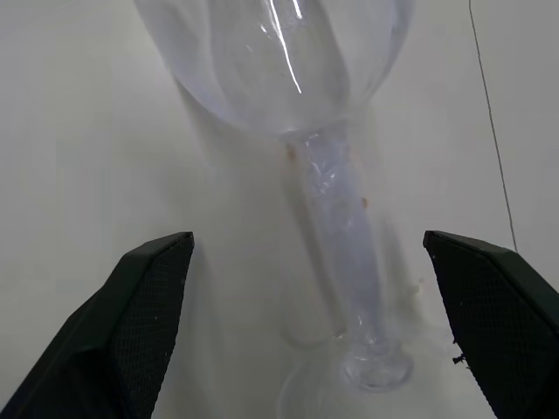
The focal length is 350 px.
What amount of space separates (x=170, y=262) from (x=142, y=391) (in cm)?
2.8

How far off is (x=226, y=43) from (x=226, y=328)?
0.097 m

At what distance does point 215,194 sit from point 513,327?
0.090 m

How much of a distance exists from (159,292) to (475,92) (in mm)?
180

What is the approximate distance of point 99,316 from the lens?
6.0cm

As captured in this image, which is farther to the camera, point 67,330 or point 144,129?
point 144,129

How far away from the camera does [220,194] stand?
121 millimetres

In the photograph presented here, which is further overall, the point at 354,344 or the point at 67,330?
the point at 354,344

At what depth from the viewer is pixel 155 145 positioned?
115mm

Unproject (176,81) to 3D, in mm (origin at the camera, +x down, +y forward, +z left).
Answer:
(-43, 117, 32)

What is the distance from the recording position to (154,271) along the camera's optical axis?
2.89 inches

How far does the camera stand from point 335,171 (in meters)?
0.124

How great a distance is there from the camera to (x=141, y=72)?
11.3 centimetres

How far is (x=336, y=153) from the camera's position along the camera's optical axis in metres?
0.124

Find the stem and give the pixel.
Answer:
(341,227)

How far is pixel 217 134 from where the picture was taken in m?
0.121

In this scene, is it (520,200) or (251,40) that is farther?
(520,200)

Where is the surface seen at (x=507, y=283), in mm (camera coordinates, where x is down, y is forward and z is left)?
(15, 67, -46)
